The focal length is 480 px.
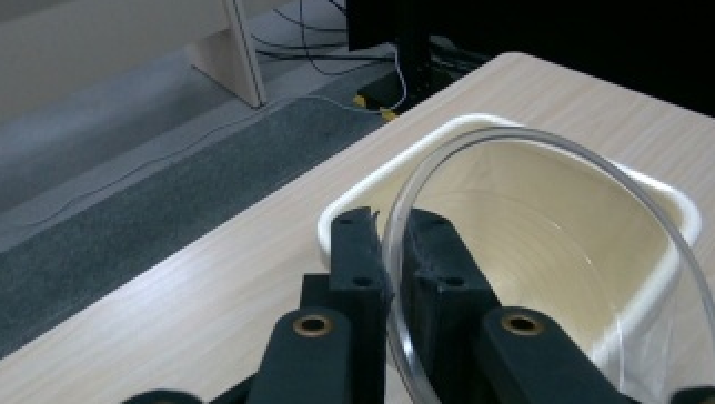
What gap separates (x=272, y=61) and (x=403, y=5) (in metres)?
0.736

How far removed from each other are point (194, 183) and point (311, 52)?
90.3 cm

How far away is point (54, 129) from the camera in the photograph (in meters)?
1.938

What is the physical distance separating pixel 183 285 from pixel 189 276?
0.010 m

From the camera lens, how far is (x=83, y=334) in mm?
403

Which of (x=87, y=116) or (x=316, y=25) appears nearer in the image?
(x=87, y=116)

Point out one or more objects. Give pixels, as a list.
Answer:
- clear round lid [558, 285]

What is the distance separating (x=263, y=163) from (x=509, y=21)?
0.902m

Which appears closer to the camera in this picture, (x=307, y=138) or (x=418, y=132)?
(x=418, y=132)

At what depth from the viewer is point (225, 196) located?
5.064 ft

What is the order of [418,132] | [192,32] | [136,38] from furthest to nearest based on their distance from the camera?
1. [192,32]
2. [136,38]
3. [418,132]

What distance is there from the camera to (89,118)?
197.6 centimetres

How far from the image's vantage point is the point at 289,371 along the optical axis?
0.203 feet

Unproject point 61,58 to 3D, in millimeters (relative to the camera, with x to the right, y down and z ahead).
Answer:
(-860, -415, 1391)

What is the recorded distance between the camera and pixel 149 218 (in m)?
1.503

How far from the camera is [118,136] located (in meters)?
1.855

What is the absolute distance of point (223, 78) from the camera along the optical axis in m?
2.022

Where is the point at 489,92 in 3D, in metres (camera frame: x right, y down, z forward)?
(0.163, -0.135, 0.601)
